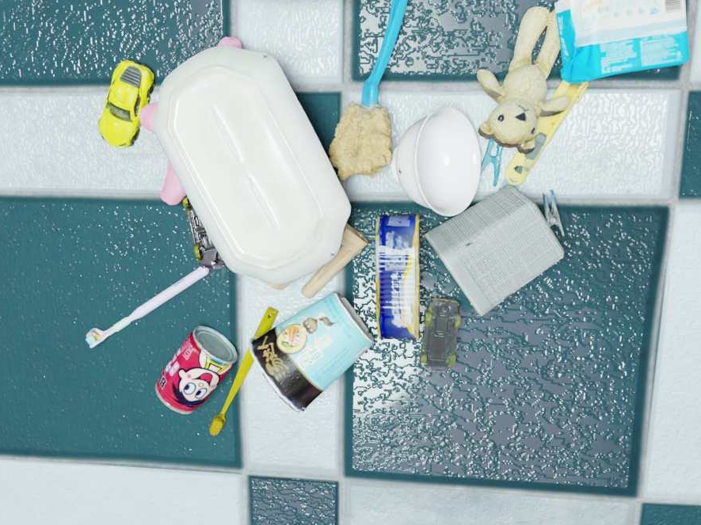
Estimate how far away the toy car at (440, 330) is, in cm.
86.9
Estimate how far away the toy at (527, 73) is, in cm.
77.8
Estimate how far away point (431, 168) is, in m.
0.773
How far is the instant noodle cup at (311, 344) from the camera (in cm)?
86.2
